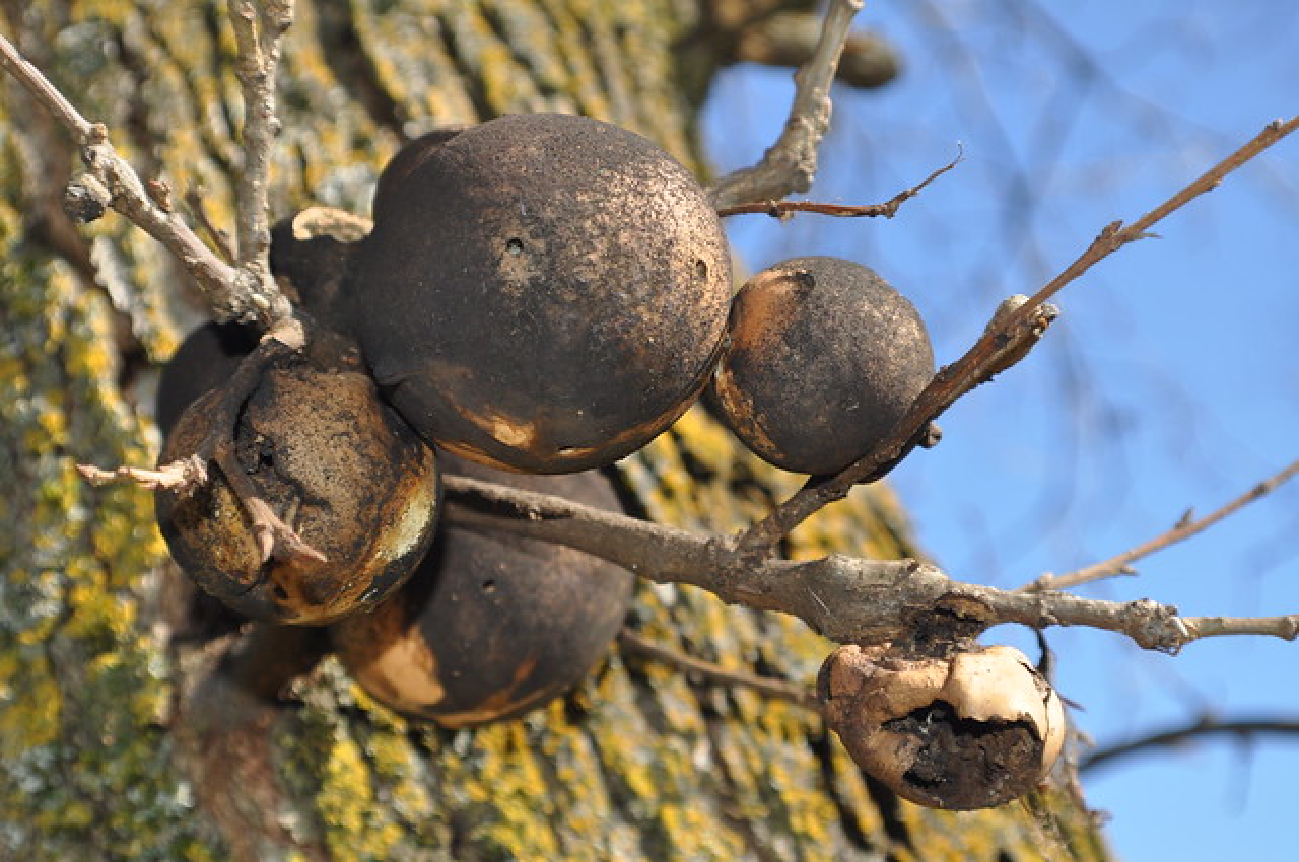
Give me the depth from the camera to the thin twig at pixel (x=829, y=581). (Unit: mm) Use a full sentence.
The estimated depth of the thin twig at pixel (x=829, y=581) from the camera is 216 millimetres.
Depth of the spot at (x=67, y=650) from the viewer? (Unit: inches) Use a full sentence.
From where the picture was taken, the spot at (x=67, y=650) is about 11.1 inches away.
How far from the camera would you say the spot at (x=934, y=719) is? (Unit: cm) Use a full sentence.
The camera is separated from the spot at (x=934, y=719) by 20.8 centimetres.
